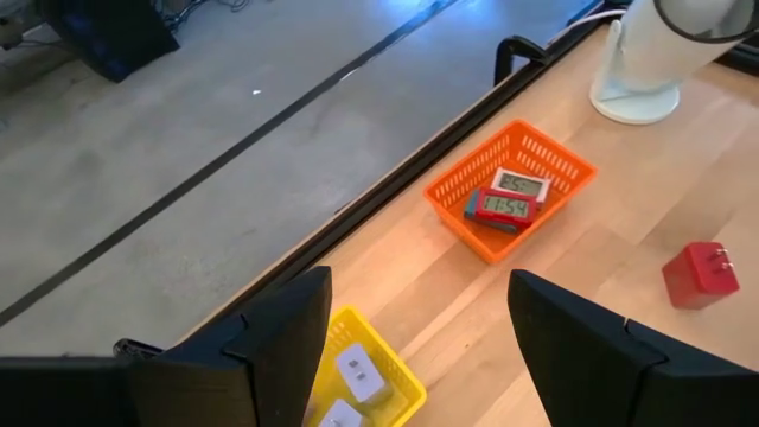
> If the image is split into two equal columns numbered 0 and 1 from the left, which holds the red clock, column 0 or column 1?
column 1
> Which way should I push the red clock to get it closer to the red block seen at [700, 274]: right or left, from the camera's view?
right
